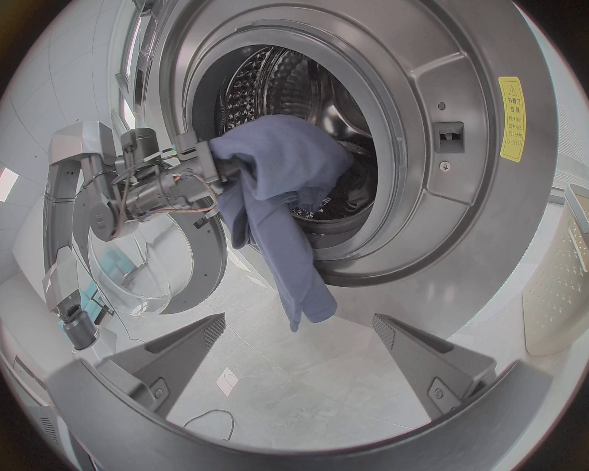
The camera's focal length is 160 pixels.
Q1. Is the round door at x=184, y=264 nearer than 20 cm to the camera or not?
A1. nope

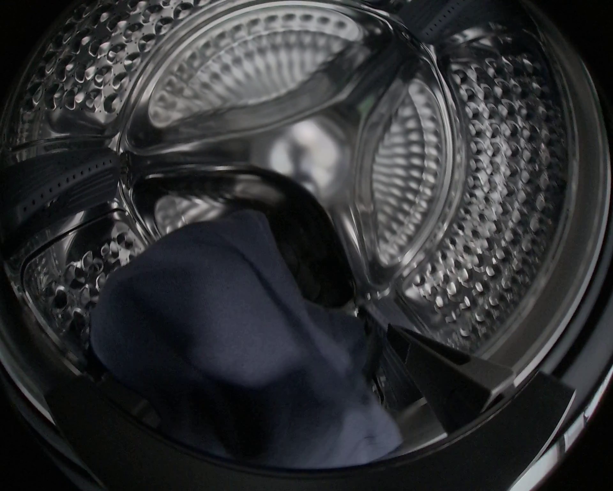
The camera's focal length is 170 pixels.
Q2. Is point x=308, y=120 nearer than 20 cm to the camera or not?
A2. yep

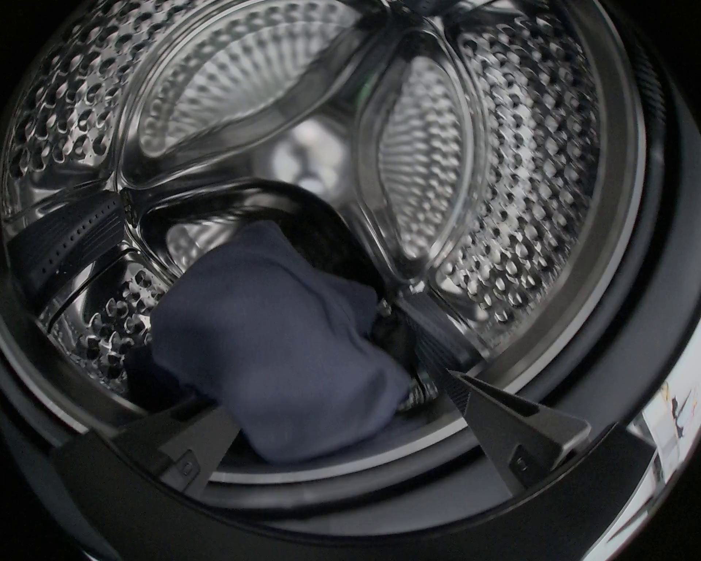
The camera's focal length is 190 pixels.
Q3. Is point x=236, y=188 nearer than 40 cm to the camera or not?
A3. yep

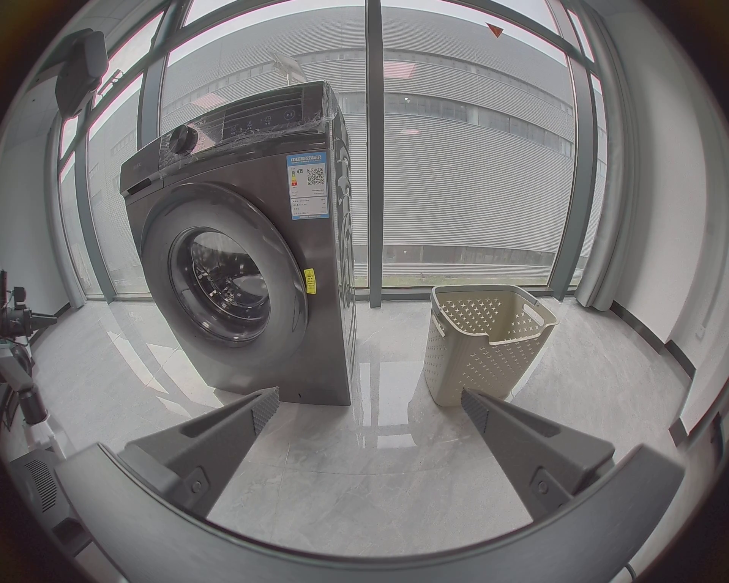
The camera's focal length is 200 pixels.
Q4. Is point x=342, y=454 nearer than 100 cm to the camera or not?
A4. yep

